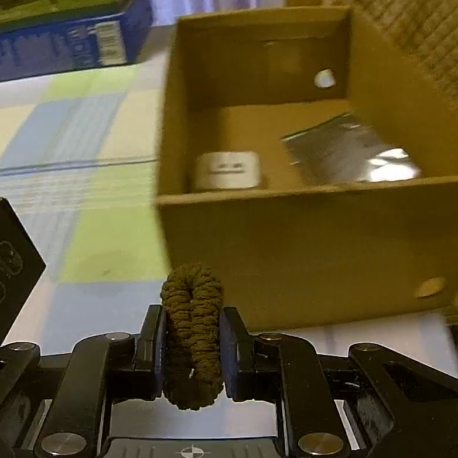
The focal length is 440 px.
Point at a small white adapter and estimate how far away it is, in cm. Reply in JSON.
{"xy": [229, 171], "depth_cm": 39.0}
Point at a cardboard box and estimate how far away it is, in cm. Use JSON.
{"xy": [316, 241], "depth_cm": 23.6}
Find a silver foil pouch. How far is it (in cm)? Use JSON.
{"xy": [354, 153], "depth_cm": 35.3}
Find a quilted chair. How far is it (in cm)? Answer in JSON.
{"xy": [445, 1], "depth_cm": 65.1}
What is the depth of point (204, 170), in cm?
39.7
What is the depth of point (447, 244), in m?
0.24
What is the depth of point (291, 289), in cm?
26.5
